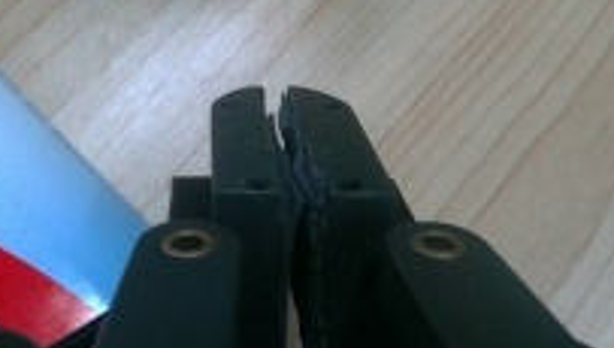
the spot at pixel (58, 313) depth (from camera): 83 mm
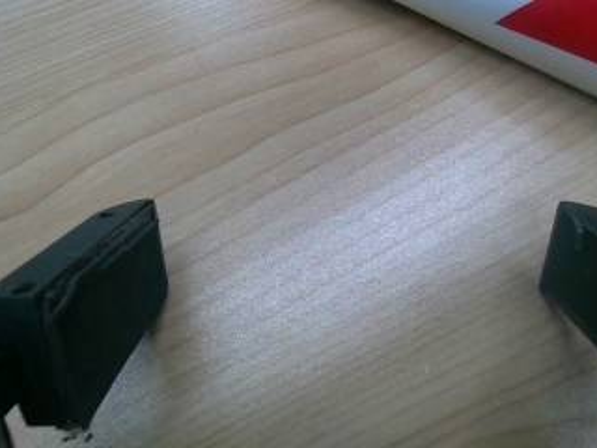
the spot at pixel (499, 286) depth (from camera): 98 mm
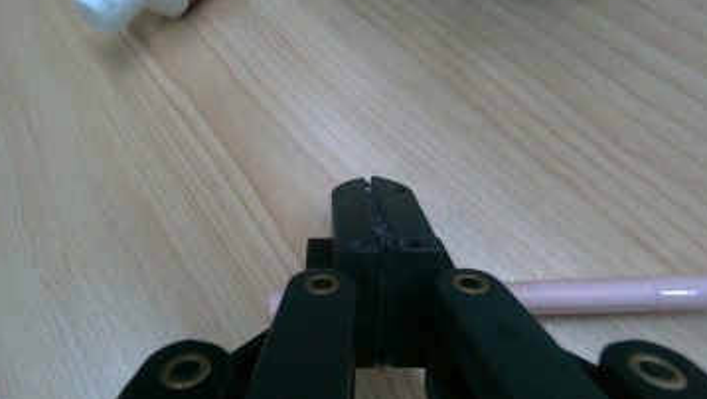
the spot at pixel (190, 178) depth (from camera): 133 mm
